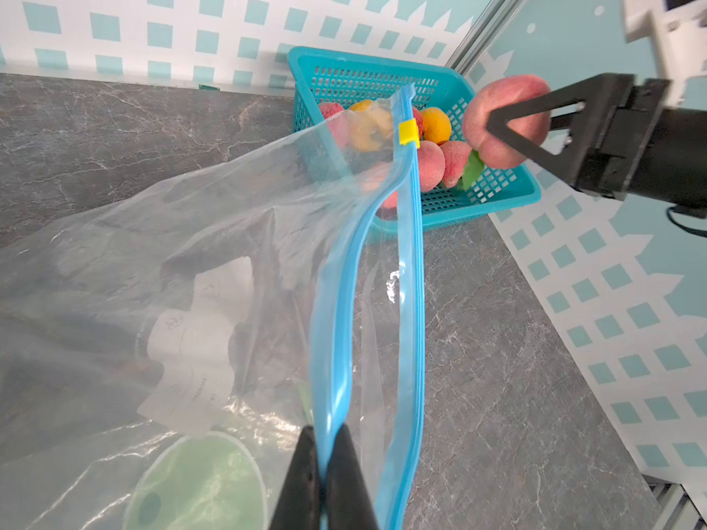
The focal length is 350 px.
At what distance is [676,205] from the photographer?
24.9 centimetres

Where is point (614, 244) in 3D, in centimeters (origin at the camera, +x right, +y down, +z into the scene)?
(40.0, -3.1, 57.7)

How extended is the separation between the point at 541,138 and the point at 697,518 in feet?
1.971

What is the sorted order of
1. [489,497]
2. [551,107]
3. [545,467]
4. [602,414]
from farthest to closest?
[602,414] > [545,467] > [489,497] > [551,107]

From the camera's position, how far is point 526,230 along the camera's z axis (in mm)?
677

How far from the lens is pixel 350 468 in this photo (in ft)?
0.260

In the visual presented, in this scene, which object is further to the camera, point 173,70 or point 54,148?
point 173,70

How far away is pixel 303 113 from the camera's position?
42.3cm

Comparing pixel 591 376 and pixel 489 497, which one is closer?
pixel 489 497

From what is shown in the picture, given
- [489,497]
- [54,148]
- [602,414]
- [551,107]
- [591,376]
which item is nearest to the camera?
[551,107]

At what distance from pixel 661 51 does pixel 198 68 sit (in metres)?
0.507

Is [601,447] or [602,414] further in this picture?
[602,414]

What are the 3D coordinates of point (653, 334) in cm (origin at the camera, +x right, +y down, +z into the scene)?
(43.6, 9.5, 55.9)

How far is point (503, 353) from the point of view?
0.515 metres

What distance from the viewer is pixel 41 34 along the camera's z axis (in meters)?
0.357

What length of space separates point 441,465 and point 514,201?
33.9 centimetres

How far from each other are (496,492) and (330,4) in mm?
628

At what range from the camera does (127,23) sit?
0.389 metres

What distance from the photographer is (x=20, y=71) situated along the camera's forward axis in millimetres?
374

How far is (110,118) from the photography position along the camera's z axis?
374 mm

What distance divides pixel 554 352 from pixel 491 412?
0.183 metres

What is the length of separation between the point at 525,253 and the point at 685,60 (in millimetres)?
471

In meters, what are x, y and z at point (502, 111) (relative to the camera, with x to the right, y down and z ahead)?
(0.119, -0.117, 0.290)
